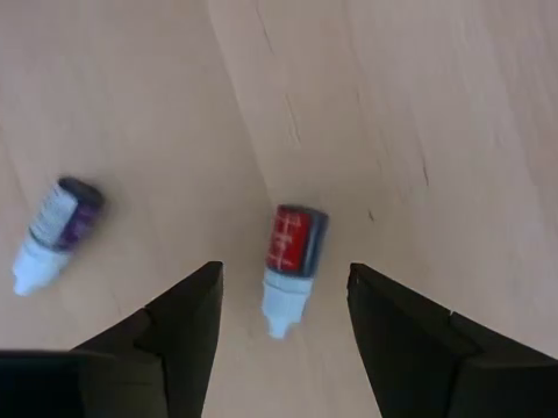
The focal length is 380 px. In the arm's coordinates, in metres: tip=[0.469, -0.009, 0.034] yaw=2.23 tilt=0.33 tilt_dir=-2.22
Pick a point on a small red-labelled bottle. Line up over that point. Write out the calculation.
Small red-labelled bottle: at (300, 222)
Where the gripper would land: (283, 264)
Offset right in the picture ~ 0.005 m
Offset up in the picture ~ 0.015 m
Picture right, in the arm's axes = (cos(yaw), sin(yaw)) = (cos(2.23), sin(2.23)) = (-0.612, 0.790)
Picture up, in the arm's axes = (-sin(yaw), cos(yaw)) = (-0.790, -0.612)
Move = offset right * picture right + offset up * picture up = 0.005 * (-0.612, 0.790) + 0.015 * (-0.790, -0.612) = (-0.015, -0.005) m
Goal = tip + move = (0.469, -0.009) + (-0.015, -0.005) = (0.454, -0.014) m
Distance to move = sqrt((-0.015)**2 + (-0.005)**2) = 0.016 m
Lined up already (within 0.02 m)? 0.016 < 0.02, so yes
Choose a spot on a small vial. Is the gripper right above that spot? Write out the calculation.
Small vial: at (63, 222)
Where the gripper would land: (283, 264)
Offset right in the picture ~ -0.082 m
Offset up in the picture ~ 0.015 m
Picture right, in the arm's axes = (cos(yaw), sin(yaw)) = (cos(2.23), sin(2.23)) = (-0.612, 0.790)
Picture up, in the arm's axes = (-sin(yaw), cos(yaw)) = (-0.790, -0.612)
Move = offset right * picture right + offset up * picture up = -0.082 * (-0.612, 0.790) + 0.015 * (-0.790, -0.612) = (0.038, -0.074) m
Goal = tip + move = (0.469, -0.009) + (0.038, -0.074) = (0.507, -0.083) m
Distance to move = sqrt(0.038**2 + (-0.074)**2) = 0.083 m
Lined up (within 0.02 m)? 0.083 >= 0.02, so no
